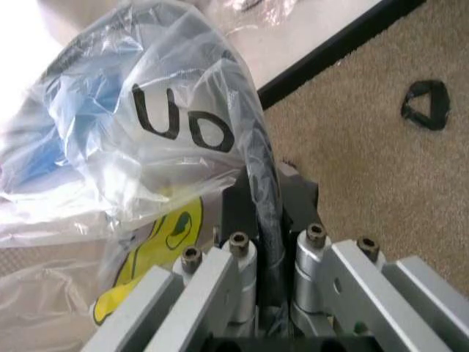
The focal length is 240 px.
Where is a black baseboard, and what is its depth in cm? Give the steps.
Position in the image: (267, 93)
Opposite edges: (332, 37), (345, 55)
Size in pixels = sqrt((345 - 332)^2 + (55 - 37)^2) = 22 px
True size: about 4.3 cm
Distance from the camera = focal length * true size / size in pixels = 240 * 4.3 / 22 = 46.9 cm
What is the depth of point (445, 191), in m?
0.335
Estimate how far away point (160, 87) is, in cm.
11.7
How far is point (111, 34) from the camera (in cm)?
13.3
